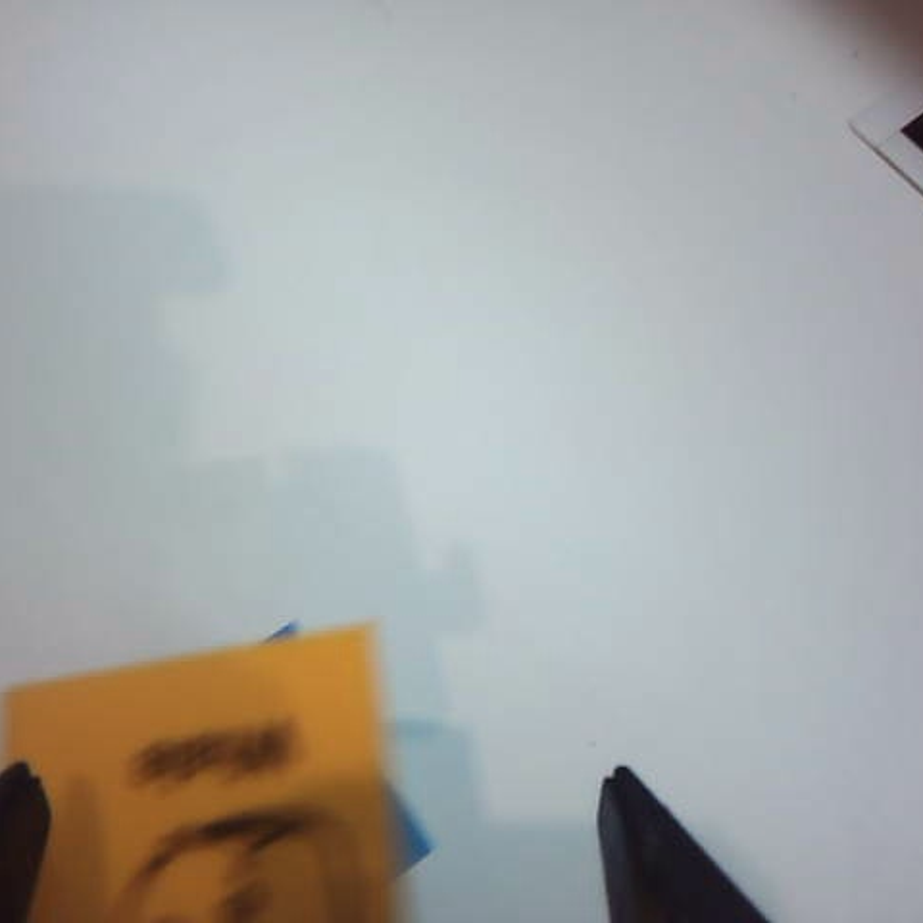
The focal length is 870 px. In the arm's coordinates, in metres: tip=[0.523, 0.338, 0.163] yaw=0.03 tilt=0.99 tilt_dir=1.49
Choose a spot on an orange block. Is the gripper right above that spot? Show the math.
Orange block: at (214, 779)
Spot straight below the gripper: (313, 808)
Error right in the picture ~ -0.013 m
Error up in the picture ~ 0.003 m
Picture right, in the arm's axes = (cos(yaw), sin(yaw)) = (cos(0.03), sin(0.03)) = (1.000, 0.030)
Picture up, in the arm's axes = (-sin(yaw), cos(yaw)) = (-0.030, 1.000)
Move = error right * picture right + error up * picture up = -0.013 * (1.000, 0.030) + 0.003 * (-0.030, 1.000) = (-0.013, 0.003) m
Goal = tip + move = (0.523, 0.338) + (-0.013, 0.003) = (0.510, 0.341) m
Length of the move = sqrt((-0.013)**2 + 0.003**2) = 0.013 m
Lined up (within 0.02 m)? 0.013 < 0.02, so yes
